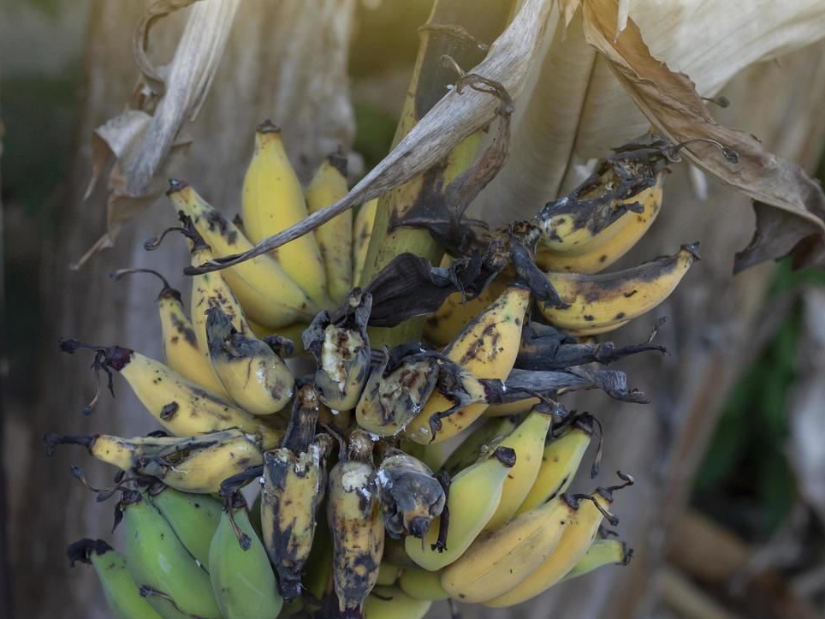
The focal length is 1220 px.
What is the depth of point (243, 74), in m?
1.019
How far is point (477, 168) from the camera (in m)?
0.637
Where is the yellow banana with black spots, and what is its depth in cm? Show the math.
Position in the image: (281, 211)
Edges: (254, 133), (317, 302)
Apparent size = √((317 - 254)² + (302 - 133)²) = 180 px
Actual size ≈ 11.0 cm
Distance = focal length · actual size / apparent size = 1220 · 11.0 / 180 = 74.6 cm
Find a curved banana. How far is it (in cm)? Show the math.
Position in the image: (175, 394)
Edges: (64, 341), (273, 444)
Apparent size = √((273 - 64)² + (444 - 341)²) = 233 px
Actual size ≈ 13.2 cm
Distance = focal length · actual size / apparent size = 1220 · 13.2 / 233 = 69.1 cm
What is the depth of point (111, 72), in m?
1.041
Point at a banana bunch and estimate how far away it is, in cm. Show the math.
Position in the image: (363, 424)
Edges: (106, 595), (674, 157)
Apparent size = √((674 - 106)² + (595 - 157)²) = 717 px
Actual size ≈ 39.0 cm
Distance = focal length · actual size / apparent size = 1220 · 39.0 / 717 = 66.4 cm
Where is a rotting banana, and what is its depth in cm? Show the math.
Position in the image: (294, 493)
Edges: (282, 594), (307, 383)
Apparent size = √((307 - 282)² + (594 - 383)²) = 212 px
Actual size ≈ 10.9 cm
Distance = focal length · actual size / apparent size = 1220 · 10.9 / 212 = 62.7 cm
